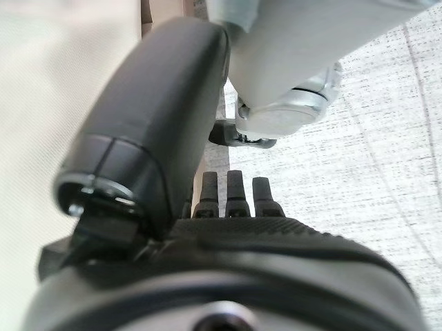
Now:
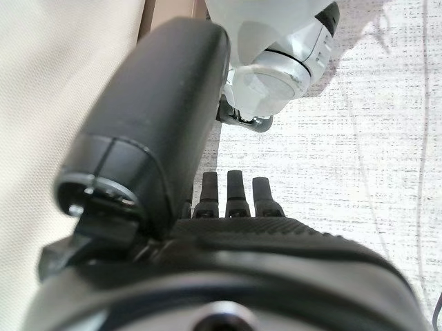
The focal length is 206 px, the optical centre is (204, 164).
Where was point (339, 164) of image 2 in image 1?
[353, 165]
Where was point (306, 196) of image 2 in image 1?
[328, 202]
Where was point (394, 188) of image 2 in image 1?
[413, 178]
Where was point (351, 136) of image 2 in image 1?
[358, 135]
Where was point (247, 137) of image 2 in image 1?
[256, 156]
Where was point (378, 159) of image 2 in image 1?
[390, 152]
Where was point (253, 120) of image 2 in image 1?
[260, 139]
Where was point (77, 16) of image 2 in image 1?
[81, 84]
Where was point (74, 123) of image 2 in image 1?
hidden
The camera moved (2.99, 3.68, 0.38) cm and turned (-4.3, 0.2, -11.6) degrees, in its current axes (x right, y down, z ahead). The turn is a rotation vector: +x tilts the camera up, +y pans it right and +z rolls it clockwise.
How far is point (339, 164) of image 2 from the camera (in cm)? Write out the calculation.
Match in image 1: (353, 165)
Lens distortion: small
With the camera's turn undone = (353, 165) rotated by (4.3, -0.2, 11.6) degrees = (350, 179)
Parallax in y = 179 − 164 = 15 px
Pixels from centre = 179 − 164 = 15 px
Depth = (focal length × move down − pixels from centre × move ahead) ÷ parallax = (206 × 3.68 − 15 × 0.38) ÷ 15 = (758.08 − 5.7) ÷ 15 = 752.38 ÷ 15 = 50.2 cm
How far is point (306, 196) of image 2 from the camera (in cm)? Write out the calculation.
Match in image 1: (328, 202)
Lens distortion: small
With the camera's turn undone = (328, 202) rotated by (4.3, -0.2, 11.6) degrees = (317, 210)
Parallax in y = 210 − 196 = 14 px
Pixels from centre = 210 − 164 = 46 px
Depth = (focal length × move down − pixels from centre × move ahead) ÷ parallax = (206 × 3.68 − 46 × 0.38) ÷ 14 = (758.08 − 17.48) ÷ 14 = 740.6 ÷ 14 = 52.9 cm
